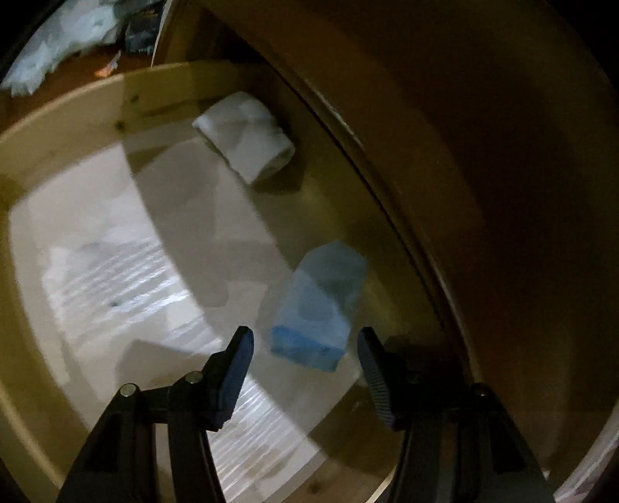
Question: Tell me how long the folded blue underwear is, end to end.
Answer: 98 millimeters

